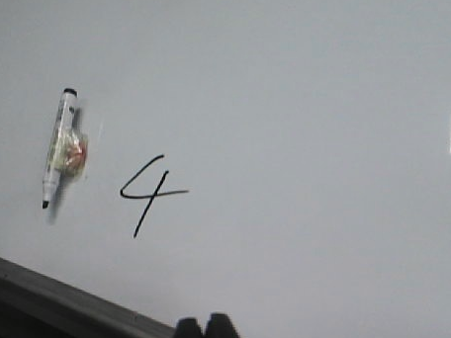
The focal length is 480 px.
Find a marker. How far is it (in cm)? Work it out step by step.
Pixel: (69, 96)
Endpoints: (44, 208), (71, 89)
Apparent size = sqrt((71 - 44)^2 + (208 - 89)^2) = 122 px
Real size ≈ 12.6 cm
Distance = focal length * real size / apparent size = 480 * 12.6 / 122 = 49.6 cm
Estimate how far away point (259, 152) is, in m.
0.379
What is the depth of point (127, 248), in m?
0.416
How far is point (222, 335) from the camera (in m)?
0.101
